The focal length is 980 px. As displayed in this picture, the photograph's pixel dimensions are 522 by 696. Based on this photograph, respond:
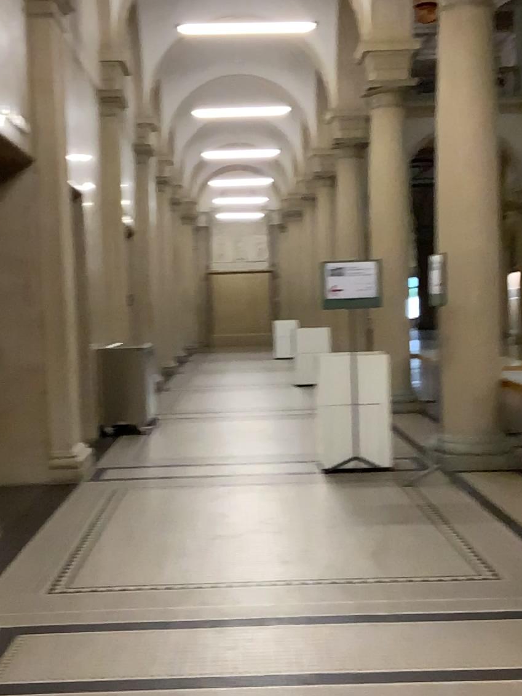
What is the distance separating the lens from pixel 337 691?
3.68 metres

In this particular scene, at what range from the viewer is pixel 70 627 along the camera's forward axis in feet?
14.7

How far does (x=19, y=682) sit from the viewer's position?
3.85m

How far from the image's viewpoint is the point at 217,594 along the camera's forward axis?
16.0 ft

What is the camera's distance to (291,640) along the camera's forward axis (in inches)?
166
